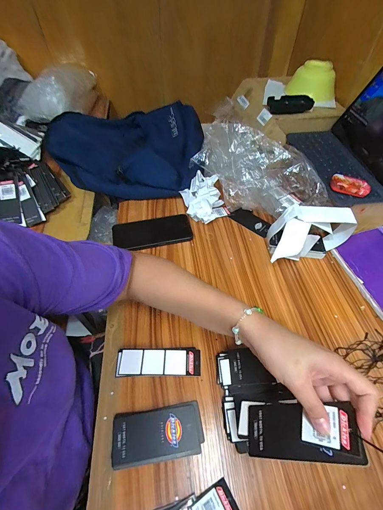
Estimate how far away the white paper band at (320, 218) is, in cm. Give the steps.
Edge pixels: (266, 235), (356, 227)
Actual span parallel to the image plane ≈ 18.3 cm
Span in pixels = √((356 − 266)² + (235 − 227)²) = 90 px
Focal length ≈ 240 px
Distance from the camera = focal length × actual span ÷ span in pixels = 240 × 18.3 ÷ 90 = 48.8 cm
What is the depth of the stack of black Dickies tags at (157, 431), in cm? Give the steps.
Edge pixels: (111, 443), (202, 426)
Actual span parallel to the image plane ≈ 12.2 cm
Span in pixels = √((202 − 111)² + (443 − 426)²) = 93 px
Distance from the camera = focal length × actual span ÷ span in pixels = 240 × 12.2 ÷ 93 = 31.5 cm
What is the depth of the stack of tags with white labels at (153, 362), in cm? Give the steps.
Edge pixels: (116, 362), (200, 361)
Actual span parallel to the image plane ≈ 12.8 cm
Span in pixels = √((200 − 116)² + (362 − 361)²) = 84 px
Distance from the camera = focal length × actual span ÷ span in pixels = 240 × 12.8 ÷ 84 = 36.6 cm
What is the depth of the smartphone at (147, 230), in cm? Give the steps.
Edge pixels: (112, 239), (191, 227)
Actual span parallel to the image plane ≈ 17.6 cm
Span in pixels = √((191 − 112)² + (239 − 227)²) = 80 px
Distance from the camera = focal length × actual span ÷ span in pixels = 240 × 17.6 ÷ 80 = 52.8 cm
